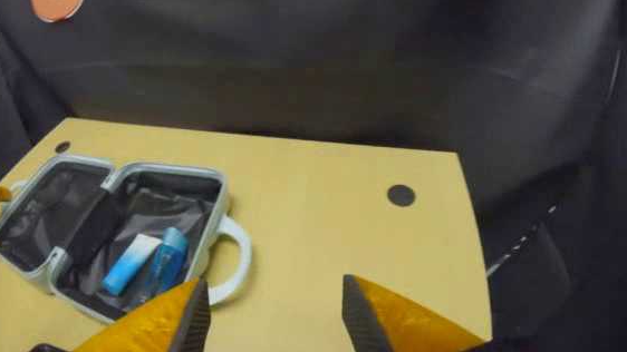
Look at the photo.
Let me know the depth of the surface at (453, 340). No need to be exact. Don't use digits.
Nine centimetres.
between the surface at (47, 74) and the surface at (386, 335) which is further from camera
The surface at (47, 74).
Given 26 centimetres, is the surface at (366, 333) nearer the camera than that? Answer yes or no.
Yes.
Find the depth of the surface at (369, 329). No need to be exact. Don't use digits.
Eleven centimetres.
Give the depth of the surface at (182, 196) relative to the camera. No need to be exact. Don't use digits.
Fifty-six centimetres.
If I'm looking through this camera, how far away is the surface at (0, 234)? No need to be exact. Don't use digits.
Forty-five centimetres.
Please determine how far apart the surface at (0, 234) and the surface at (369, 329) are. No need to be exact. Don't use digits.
Sixty-five centimetres.
